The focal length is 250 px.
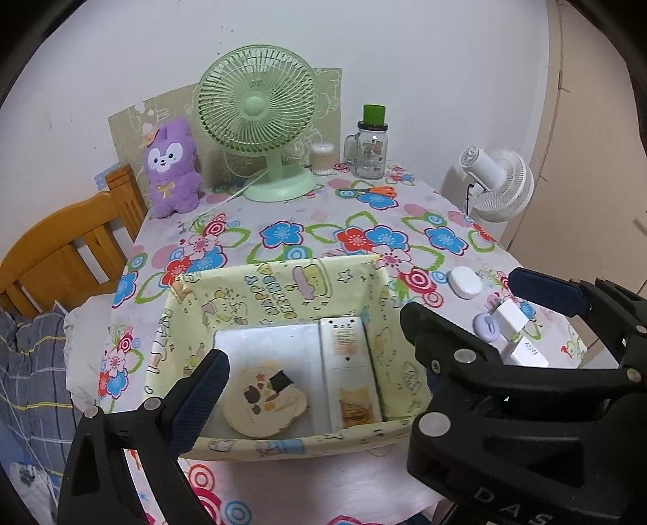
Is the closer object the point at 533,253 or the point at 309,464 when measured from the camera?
the point at 309,464

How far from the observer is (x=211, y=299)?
228mm

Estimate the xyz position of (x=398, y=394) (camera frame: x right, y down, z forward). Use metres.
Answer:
(0.055, 0.086, 0.173)

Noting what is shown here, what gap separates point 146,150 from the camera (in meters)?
0.40

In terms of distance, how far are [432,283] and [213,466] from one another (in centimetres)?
35.1

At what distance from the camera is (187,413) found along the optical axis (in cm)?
6.9

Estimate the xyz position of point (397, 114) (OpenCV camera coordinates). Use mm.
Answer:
(210, -496, 590)

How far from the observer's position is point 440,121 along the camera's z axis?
63.4 centimetres

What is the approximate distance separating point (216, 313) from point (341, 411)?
0.520ft

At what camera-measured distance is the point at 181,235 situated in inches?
16.57

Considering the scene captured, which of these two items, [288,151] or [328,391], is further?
[288,151]

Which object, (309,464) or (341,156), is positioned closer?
(309,464)

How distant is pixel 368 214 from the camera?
45.2cm

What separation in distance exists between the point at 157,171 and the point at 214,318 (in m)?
0.40

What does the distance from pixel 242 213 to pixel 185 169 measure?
0.18 m

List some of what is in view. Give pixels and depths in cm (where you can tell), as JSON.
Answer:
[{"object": "white fan", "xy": [500, 184], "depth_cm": 63.9}, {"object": "white oval case", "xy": [465, 282], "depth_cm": 31.0}, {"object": "glass mug jar", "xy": [370, 148]}, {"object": "round beige compact", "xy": [265, 400], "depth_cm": 20.6}, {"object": "green fan", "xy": [259, 117], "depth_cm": 32.7}, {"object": "cotton swab jar", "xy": [322, 158], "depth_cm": 55.8}]

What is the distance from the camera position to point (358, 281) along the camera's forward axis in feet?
0.78

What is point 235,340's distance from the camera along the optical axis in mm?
260
